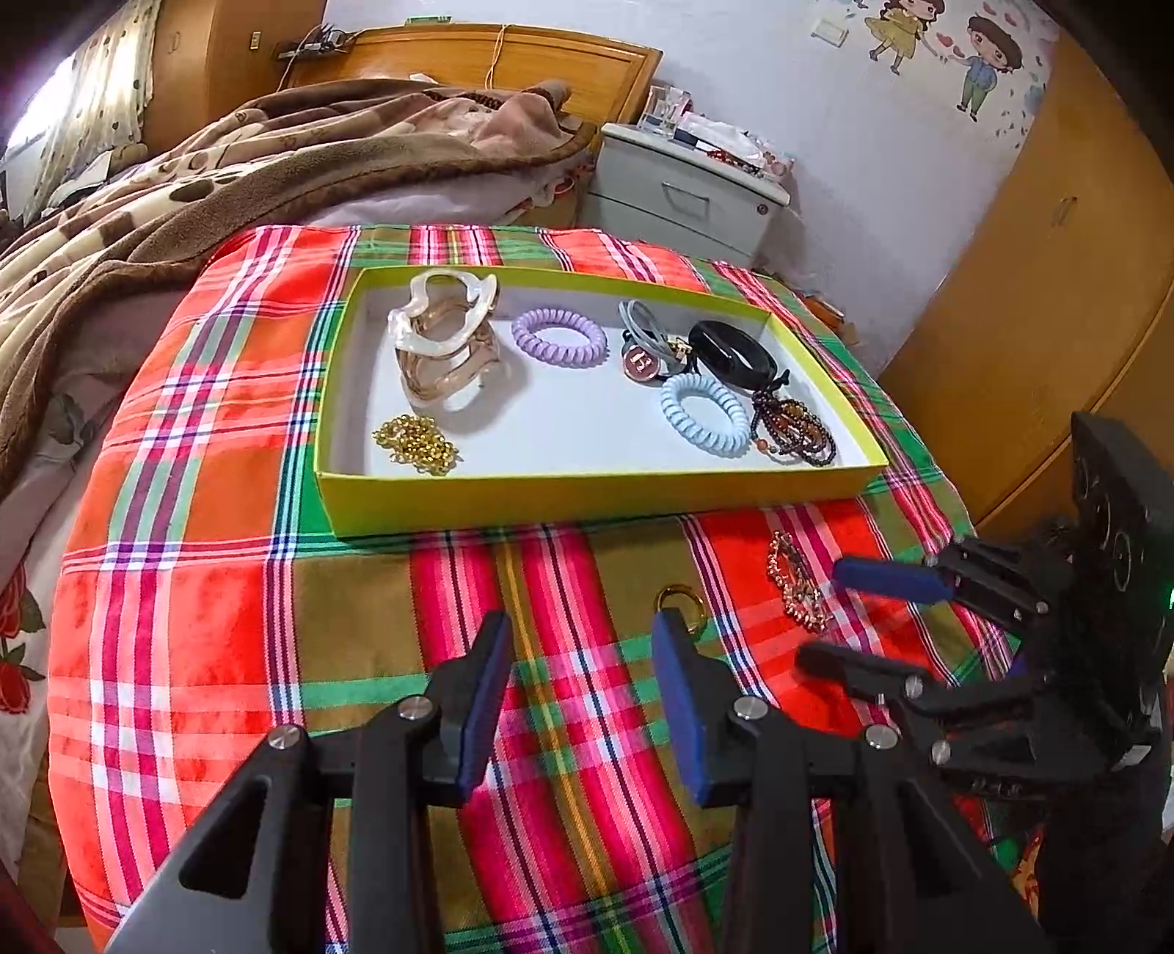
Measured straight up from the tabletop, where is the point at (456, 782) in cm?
6.0 cm
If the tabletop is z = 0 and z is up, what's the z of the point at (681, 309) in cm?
1.6 cm
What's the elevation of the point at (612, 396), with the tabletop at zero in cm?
0.0 cm
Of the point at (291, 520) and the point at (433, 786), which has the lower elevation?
the point at (291, 520)
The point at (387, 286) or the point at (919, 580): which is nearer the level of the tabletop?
the point at (387, 286)
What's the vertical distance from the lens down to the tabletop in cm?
14.2 cm
